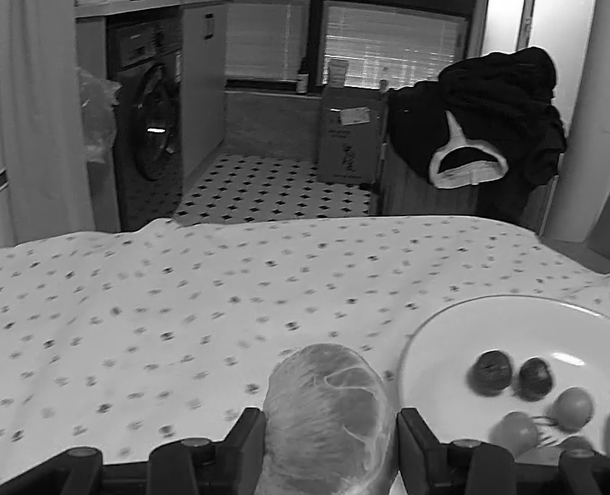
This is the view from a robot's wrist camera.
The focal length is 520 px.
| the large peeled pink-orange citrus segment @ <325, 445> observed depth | 12.0 cm |
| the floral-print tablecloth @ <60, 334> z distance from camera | 32.4 cm |
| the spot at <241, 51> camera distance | 268.4 cm |
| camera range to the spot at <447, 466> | 9.7 cm |
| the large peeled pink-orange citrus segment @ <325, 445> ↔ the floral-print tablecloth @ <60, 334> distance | 26.7 cm |
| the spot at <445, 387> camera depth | 28.0 cm |
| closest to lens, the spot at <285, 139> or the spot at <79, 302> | the spot at <79, 302> |
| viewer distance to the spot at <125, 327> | 34.0 cm |
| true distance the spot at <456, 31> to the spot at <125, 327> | 262.4 cm |
